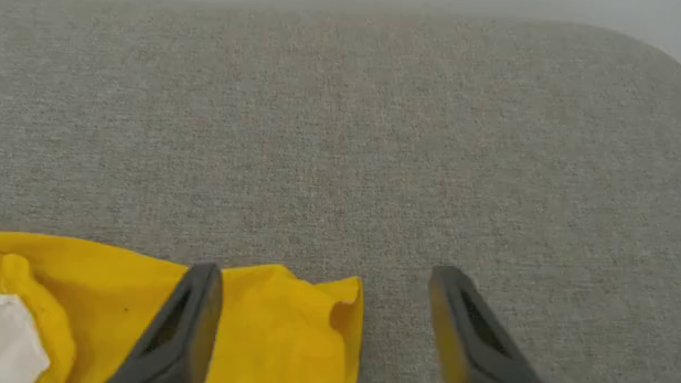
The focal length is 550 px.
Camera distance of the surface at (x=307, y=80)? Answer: Approximately 10.6 inches.
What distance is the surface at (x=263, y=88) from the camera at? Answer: I'd say 10.3 inches.
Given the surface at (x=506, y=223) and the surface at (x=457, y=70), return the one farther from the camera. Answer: The surface at (x=457, y=70) is further away.
